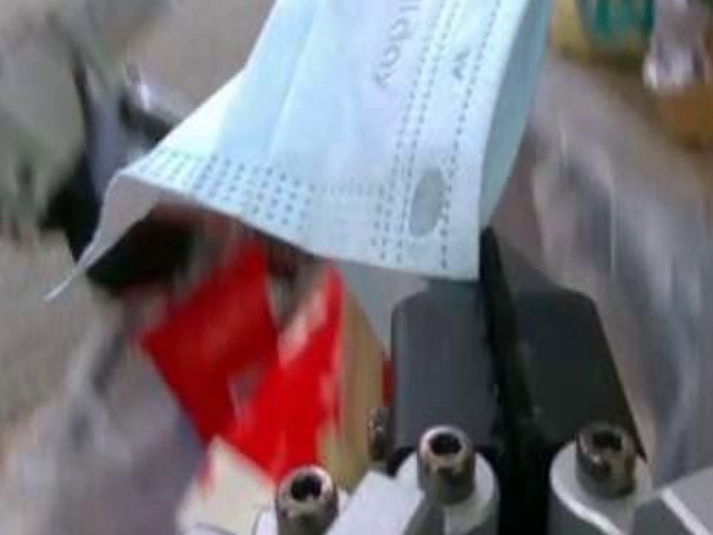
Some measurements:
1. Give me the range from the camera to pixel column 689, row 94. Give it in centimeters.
The camera is 83 centimeters from pixel column 689, row 94.
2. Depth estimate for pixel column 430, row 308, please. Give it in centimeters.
About 12 centimeters from the camera.
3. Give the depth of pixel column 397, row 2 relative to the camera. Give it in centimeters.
15 centimeters or so.
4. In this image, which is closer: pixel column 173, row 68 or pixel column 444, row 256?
Looks like pixel column 444, row 256.
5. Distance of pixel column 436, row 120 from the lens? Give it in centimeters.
Depth: 14 centimeters.
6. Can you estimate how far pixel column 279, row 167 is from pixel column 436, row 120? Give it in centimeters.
About 3 centimeters, straight-line.
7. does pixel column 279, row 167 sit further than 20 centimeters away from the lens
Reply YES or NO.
NO
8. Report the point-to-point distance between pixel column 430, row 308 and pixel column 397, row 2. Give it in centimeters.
It's about 5 centimeters.
